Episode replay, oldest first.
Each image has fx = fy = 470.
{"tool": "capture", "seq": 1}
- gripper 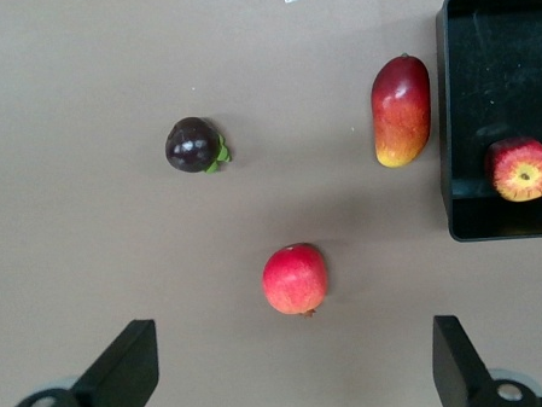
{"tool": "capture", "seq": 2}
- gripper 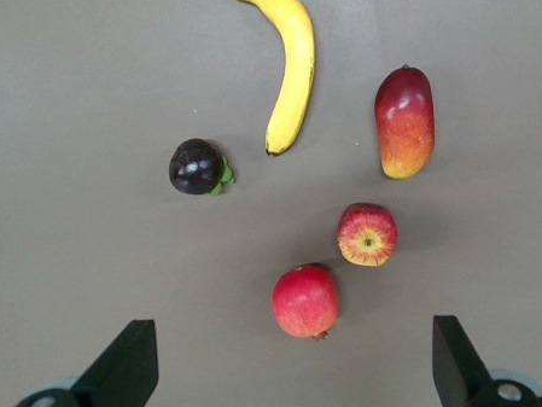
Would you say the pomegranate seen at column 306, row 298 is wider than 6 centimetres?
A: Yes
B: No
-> A
